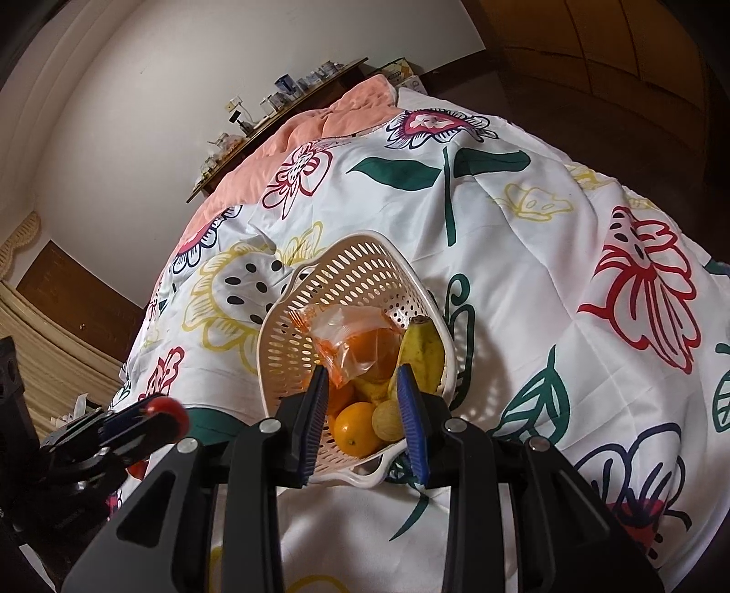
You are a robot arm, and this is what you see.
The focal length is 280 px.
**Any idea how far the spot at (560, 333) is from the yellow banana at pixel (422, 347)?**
approx. 4in

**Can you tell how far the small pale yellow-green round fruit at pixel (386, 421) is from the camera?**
approx. 6in

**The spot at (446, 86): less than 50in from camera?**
no

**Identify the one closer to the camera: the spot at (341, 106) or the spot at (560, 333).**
the spot at (560, 333)

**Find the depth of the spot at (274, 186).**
approx. 20in

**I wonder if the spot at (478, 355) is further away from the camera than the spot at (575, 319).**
yes

